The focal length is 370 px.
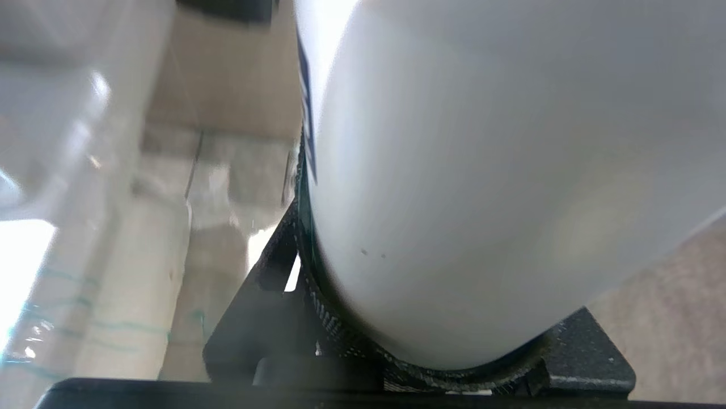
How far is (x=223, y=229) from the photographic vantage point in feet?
2.102

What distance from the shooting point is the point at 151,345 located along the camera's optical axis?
1.620 feet

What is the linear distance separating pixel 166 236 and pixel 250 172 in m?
0.200

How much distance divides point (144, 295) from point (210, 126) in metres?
0.344

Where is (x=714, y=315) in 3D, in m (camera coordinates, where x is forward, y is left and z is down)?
(0.726, -0.718, 0.233)

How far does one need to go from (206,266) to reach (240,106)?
28.4cm

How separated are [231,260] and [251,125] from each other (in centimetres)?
25.5

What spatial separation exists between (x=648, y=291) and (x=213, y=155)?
90.5 centimetres

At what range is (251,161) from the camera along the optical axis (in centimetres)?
70.7

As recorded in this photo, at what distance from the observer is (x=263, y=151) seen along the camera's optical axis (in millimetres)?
721

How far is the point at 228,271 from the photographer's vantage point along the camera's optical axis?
0.612 m

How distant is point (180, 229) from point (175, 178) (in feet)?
0.381

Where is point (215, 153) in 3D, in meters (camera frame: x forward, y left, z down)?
(0.699, 0.287, -0.095)

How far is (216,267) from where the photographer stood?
611 mm

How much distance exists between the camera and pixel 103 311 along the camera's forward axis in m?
0.401

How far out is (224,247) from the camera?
627 millimetres

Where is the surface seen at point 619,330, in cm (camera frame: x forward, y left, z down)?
(66.0, -47.5, 23.9)

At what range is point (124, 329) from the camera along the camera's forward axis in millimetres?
435
